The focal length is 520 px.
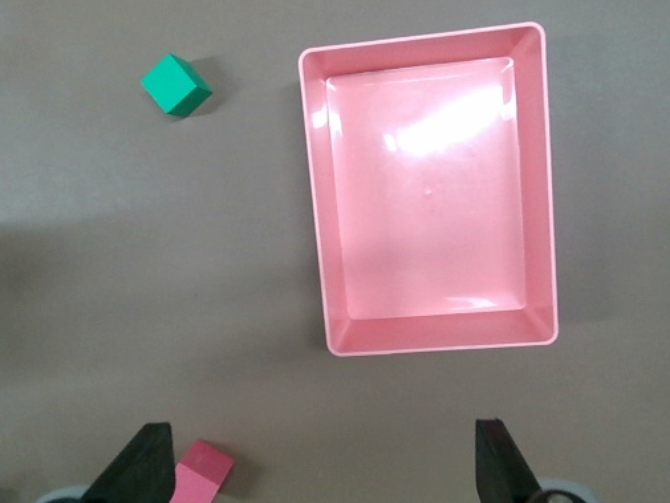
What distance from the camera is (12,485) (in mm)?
773

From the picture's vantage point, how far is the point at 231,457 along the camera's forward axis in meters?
0.71

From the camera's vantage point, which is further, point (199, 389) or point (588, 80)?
point (199, 389)

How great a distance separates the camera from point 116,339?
0.71 meters

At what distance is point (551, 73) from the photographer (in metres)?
0.57

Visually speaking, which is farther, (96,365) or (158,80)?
(96,365)

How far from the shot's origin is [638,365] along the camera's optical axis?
0.61 metres

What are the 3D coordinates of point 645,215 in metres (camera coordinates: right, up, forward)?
(0.363, 0.042, 0.579)

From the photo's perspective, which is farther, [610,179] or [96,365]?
[96,365]

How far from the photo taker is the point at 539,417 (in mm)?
640

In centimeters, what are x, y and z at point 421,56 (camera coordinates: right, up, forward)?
(9.4, 21.2, 54.9)

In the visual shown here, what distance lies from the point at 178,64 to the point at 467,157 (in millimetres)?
348

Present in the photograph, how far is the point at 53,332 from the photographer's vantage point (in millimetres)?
719

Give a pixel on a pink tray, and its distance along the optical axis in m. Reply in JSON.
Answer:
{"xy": [429, 207], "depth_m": 0.616}

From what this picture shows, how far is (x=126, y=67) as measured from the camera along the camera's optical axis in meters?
0.64

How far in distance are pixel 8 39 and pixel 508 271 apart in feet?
2.26

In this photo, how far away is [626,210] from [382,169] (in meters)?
0.29

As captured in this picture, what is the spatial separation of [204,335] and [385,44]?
427mm
